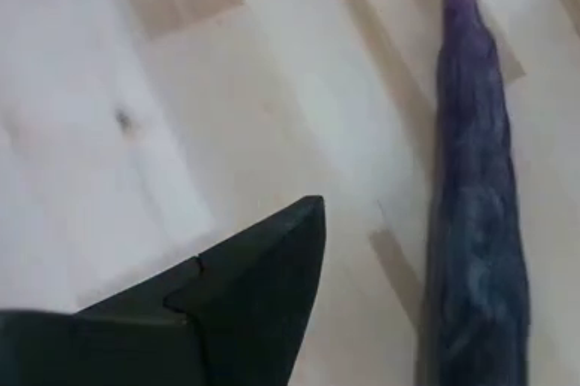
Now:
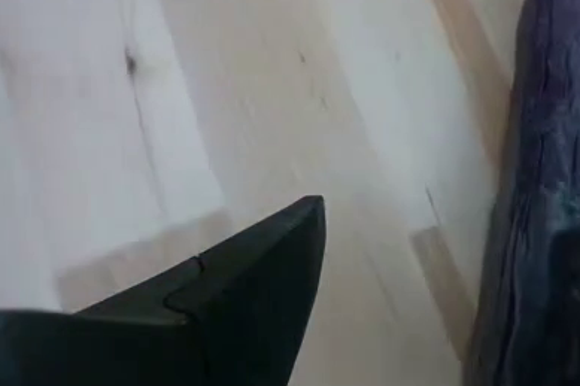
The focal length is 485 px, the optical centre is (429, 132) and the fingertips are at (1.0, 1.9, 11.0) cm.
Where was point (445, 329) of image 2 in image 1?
[400, 303]
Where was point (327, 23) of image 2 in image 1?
[283, 73]
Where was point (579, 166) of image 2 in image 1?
[486, 168]
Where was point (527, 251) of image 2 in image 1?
[453, 236]
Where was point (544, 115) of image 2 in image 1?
[460, 132]
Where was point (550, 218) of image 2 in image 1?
[469, 208]
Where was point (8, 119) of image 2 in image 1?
[16, 175]
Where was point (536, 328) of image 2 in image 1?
[465, 289]
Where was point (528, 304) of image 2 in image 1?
[458, 273]
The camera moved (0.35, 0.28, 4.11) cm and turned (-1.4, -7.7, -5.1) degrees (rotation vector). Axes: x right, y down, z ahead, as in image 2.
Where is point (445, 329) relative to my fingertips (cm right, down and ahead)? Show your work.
Match in image 1: (400, 303)
Lens distortion: small
With the camera's turn undone = (400, 303) rotated by (1.4, 7.7, 5.1) degrees = (451, 289)
Shift in y = 289 - 329 = -40 px
Pixels from centre = 289 - 132 = 157 px
Depth = (focal length × move down - pixels from centre × move ahead) / shift = (485 × 0.28 - 157 × 4.11) / (-40) = (135.8 - 645.27) / (-40) = -509.47 / (-40) = 12.7 cm
Right of the camera = (x - centre x) × depth / focal length = (445 - 429) × 12.7 / 485 = 0.4 cm
Down from the camera = (y - centre y) × depth / focal length = (329 - 132) × 12.7 / 485 = 5.2 cm
From the fingertips = (right, down, depth) - fingertips = (0.4, 5.2, 12.7) - (1.0, 1.9, 11.0) = (-0.6, 3.3, 1.7) cm
If I closed now, would that point be between the fingertips? no
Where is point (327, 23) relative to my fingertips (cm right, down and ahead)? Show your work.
Match in image 1: (283, 73)
Lens distortion: small
With the camera's turn undone = (283, 73) rotated by (1.4, 7.7, 5.1) degrees = (357, 53)
Shift in x = 357 - 327 = 30 px
Pixels from centre = 357 - 429 = -72 px
Depth = (focal length × move right - pixels from centre × move ahead) / shift = (485 × 0.35 - (-72) × 4.11) / 30 = (169.75 - (-295.92)) / 30 = 465.67 / 30 = 15.5 cm
Right of the camera = (x - centre x) × depth / focal length = (327 - 429) × 15.5 / 485 = -3.3 cm
Down from the camera = (y - centre y) × depth / focal length = (23 - 132) × 15.5 / 485 = -3.5 cm
From the fingertips = (right, down, depth) - fingertips = (-3.3, -3.5, 15.5) - (1.0, 1.9, 11.0) = (-4.3, -5.4, 4.5) cm
If I closed now, would that point be between the fingertips? no
